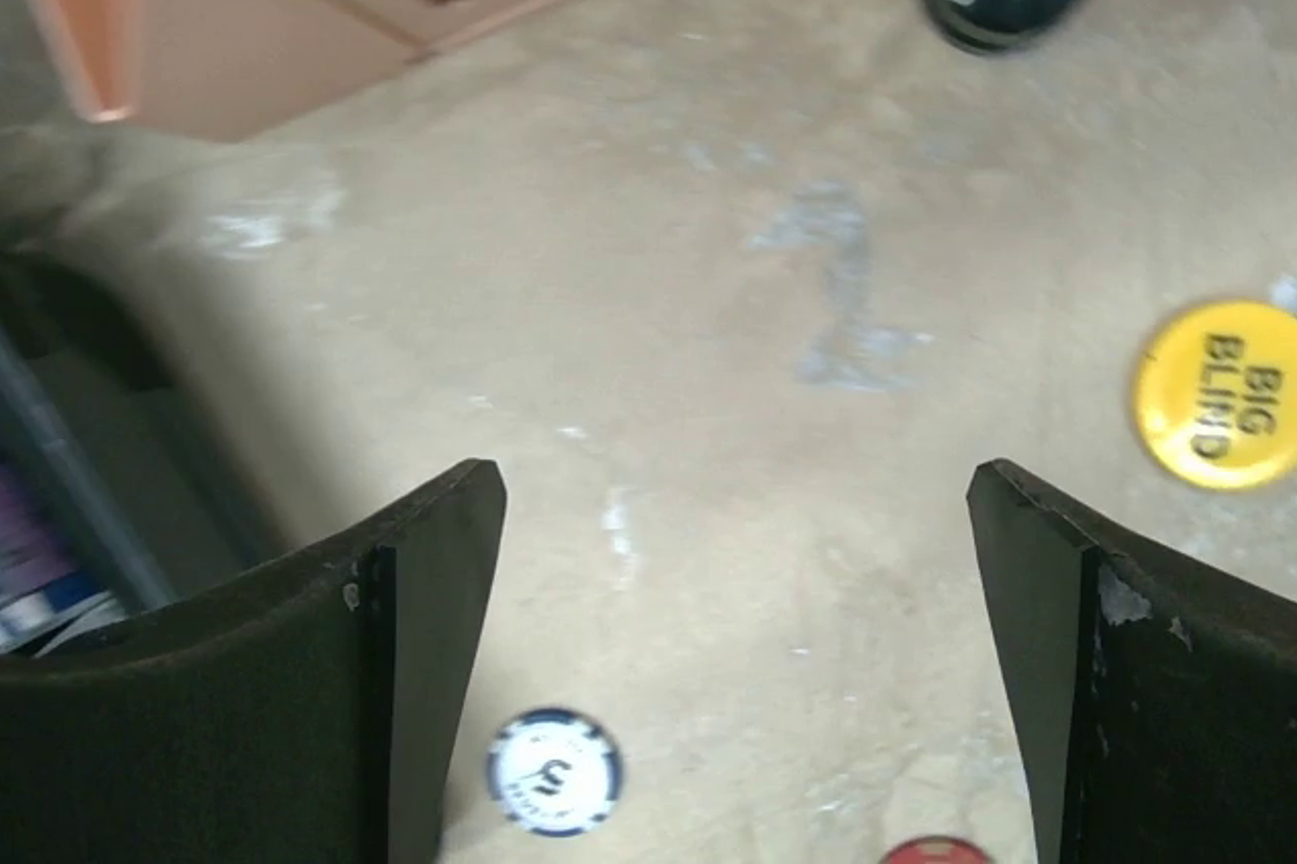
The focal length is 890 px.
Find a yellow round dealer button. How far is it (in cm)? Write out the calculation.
Position in the image: (1236, 382)
Opposite edges: (1234, 303), (1234, 489)
Apparent size = 489 - 303 = 186 px
Real size: about 4.9 cm
Distance from the camera = focal length * real size / apparent size = 890 * 4.9 / 186 = 23.4 cm
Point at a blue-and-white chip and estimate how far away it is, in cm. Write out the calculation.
Position in the image: (552, 752)
Opposite edges: (489, 773), (621, 773)
Apparent size = 621 - 489 = 132 px
Real size: about 4.0 cm
Distance from the camera = focal length * real size / apparent size = 890 * 4.0 / 132 = 27.0 cm
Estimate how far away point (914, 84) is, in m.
0.229
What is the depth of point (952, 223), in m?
0.234
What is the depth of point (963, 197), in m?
0.232
